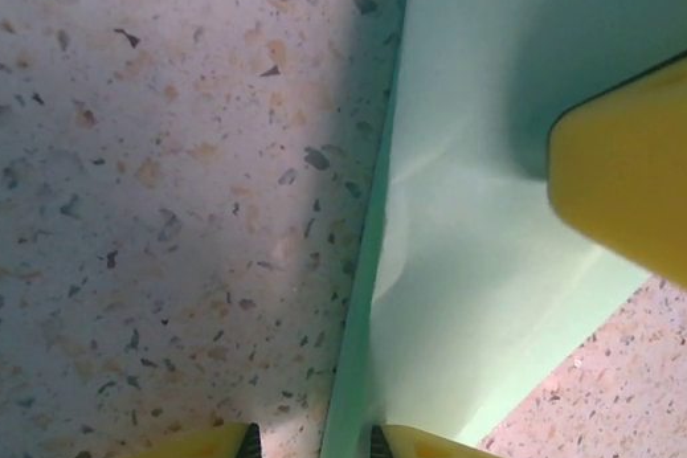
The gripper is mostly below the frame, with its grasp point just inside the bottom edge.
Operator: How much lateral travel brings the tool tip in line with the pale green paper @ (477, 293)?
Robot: right 3.4 cm
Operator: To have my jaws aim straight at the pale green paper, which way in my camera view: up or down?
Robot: up
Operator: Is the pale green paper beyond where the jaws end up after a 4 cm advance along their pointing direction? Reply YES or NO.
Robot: NO
